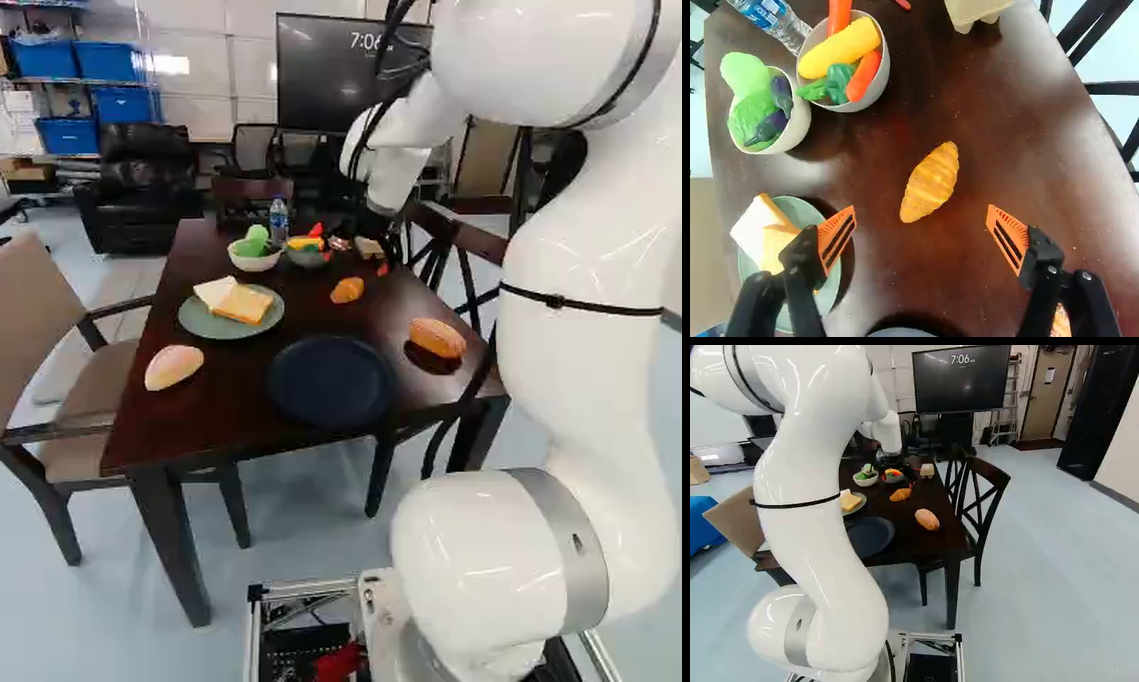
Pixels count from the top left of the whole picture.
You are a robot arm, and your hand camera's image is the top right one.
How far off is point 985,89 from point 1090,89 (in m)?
0.359

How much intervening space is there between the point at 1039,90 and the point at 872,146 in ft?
0.954

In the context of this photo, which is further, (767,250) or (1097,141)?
(767,250)

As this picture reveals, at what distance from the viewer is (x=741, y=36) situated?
419mm

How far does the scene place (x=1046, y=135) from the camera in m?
0.250

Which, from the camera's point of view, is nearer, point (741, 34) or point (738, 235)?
point (738, 235)

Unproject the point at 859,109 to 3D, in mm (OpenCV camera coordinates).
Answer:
(-111, -118, 298)

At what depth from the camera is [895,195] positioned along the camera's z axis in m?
0.301

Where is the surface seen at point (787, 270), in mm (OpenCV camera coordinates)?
(-81, 57, 99)

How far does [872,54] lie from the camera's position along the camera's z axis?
0.898 ft

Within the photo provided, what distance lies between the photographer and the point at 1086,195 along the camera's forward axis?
0.233 m

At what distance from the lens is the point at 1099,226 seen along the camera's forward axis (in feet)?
0.744

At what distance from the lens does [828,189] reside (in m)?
0.334

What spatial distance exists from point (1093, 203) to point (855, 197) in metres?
0.378

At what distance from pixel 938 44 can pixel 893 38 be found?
0.093 metres

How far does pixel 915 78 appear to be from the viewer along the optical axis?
0.305 m

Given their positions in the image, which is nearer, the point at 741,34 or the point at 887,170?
the point at 887,170

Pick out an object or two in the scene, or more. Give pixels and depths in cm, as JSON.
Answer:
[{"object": "bottle", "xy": [781, 21], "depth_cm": 26.8}, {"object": "golden croissant", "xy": [931, 183], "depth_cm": 24.1}]
